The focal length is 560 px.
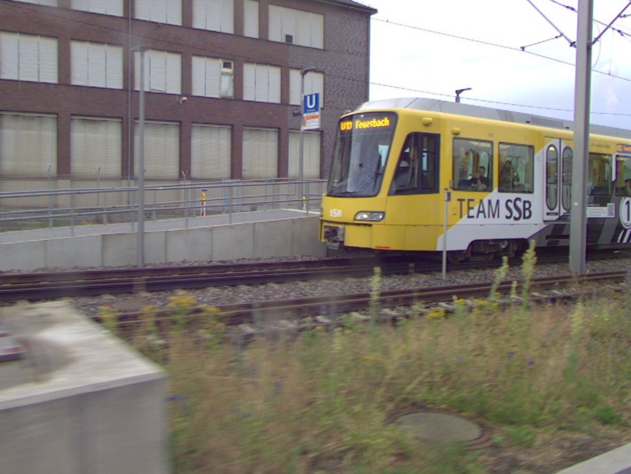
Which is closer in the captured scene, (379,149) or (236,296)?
(236,296)

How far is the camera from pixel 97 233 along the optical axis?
11714 millimetres

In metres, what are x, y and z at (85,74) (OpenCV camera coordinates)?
(-14.07, -9.59, 32.53)

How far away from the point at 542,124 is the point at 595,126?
3.35m

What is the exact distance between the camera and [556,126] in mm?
16069

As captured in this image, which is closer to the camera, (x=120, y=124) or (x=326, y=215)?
(x=326, y=215)

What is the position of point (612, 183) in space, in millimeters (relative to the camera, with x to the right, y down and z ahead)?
(9124, -1639, 19201)

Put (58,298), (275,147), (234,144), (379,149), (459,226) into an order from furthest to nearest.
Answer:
(275,147) → (234,144) → (379,149) → (459,226) → (58,298)

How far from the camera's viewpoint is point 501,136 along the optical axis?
14.5m

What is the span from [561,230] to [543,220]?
5.58 ft

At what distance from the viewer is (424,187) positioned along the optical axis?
42.2 ft

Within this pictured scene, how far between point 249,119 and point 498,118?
2774 cm

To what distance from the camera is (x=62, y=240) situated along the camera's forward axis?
11223mm

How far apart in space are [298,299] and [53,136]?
2871cm

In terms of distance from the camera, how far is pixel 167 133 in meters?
36.5

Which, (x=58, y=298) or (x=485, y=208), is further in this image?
(x=485, y=208)

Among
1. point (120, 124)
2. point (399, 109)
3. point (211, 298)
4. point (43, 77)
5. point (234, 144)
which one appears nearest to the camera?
point (211, 298)

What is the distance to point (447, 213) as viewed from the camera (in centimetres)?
1341

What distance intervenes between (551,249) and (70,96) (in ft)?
89.0

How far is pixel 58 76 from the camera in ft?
103

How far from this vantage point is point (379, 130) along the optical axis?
13.0 meters

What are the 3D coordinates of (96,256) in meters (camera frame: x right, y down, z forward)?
(-4.72, 0.43, 11.68)

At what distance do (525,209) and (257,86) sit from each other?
93.5 ft
